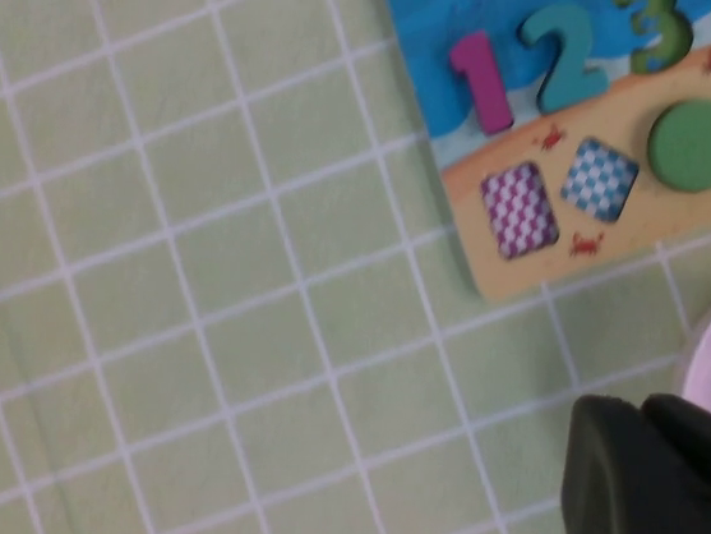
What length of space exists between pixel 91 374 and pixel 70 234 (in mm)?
63

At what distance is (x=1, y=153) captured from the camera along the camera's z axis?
1.143 feet

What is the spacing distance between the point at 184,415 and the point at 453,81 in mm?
183

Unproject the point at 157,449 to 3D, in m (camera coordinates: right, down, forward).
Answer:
(-0.087, 0.080, 0.338)

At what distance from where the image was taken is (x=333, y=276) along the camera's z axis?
1.090ft

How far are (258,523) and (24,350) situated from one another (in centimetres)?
12.9

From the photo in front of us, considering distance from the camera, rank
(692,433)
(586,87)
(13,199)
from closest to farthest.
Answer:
(692,433) → (586,87) → (13,199)

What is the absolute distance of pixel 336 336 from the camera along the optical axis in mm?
331

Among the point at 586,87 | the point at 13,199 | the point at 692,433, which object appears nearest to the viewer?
the point at 692,433

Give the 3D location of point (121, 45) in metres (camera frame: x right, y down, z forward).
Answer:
(-0.102, -0.097, 0.345)

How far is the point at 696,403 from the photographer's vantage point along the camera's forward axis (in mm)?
308

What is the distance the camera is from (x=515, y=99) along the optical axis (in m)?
0.322

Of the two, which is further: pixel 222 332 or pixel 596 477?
pixel 222 332

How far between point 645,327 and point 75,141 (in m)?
0.256

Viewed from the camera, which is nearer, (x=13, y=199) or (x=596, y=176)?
(x=596, y=176)

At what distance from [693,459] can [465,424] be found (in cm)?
23.7

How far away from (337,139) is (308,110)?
18 millimetres

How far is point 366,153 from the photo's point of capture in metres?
0.332

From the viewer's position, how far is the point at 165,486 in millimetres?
337

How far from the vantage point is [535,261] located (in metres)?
0.321

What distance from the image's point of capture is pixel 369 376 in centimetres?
33.0

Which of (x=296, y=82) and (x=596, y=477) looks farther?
(x=296, y=82)

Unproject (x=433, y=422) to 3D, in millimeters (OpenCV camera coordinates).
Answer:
(33, 66, 326)
